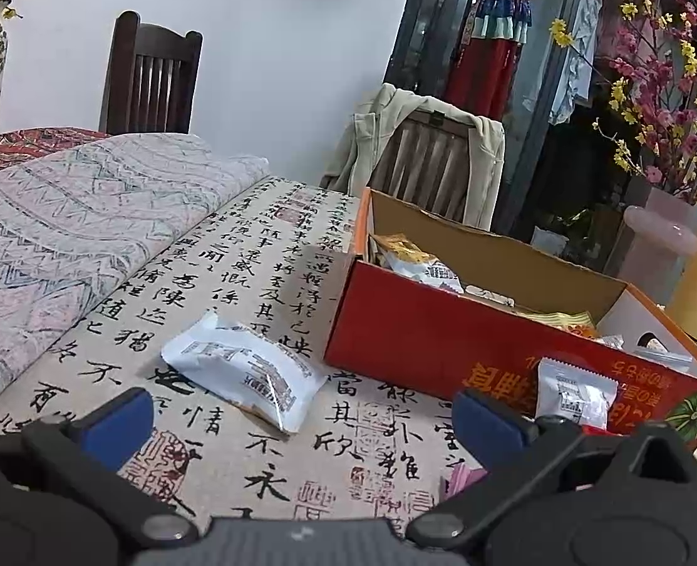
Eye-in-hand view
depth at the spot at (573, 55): 2228 millimetres
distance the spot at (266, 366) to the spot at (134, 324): 91 millimetres
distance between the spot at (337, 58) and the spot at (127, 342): 1831 millimetres
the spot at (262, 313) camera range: 319 millimetres
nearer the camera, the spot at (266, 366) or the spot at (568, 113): the spot at (266, 366)
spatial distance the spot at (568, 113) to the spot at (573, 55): 350 millimetres
